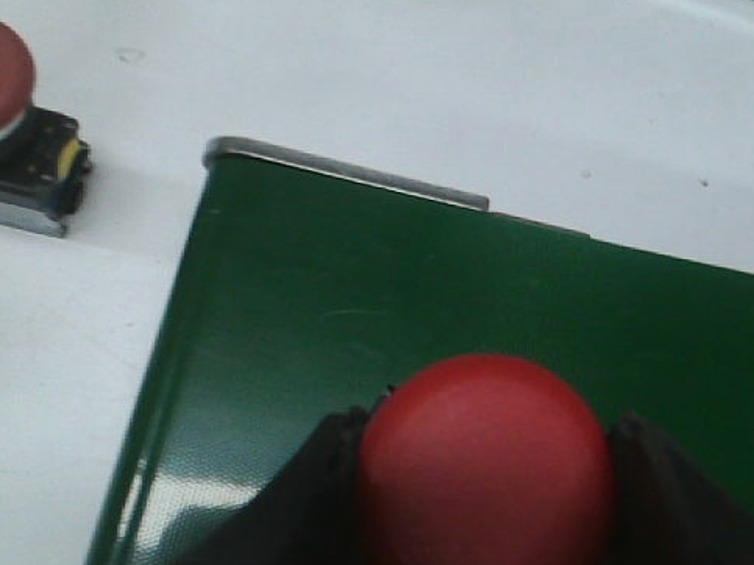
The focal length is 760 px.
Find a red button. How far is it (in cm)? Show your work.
Position in the image: (487, 470)
Edges: (358, 497), (612, 497)
Size in pixels = 612 - 358 = 254 px
Physical size ~ 3.7 cm
Distance = focal length * physical size / size in pixels = 760 * 3.7 / 254 = 11.1 cm
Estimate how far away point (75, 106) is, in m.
0.275
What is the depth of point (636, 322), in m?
0.227
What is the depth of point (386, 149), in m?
0.301
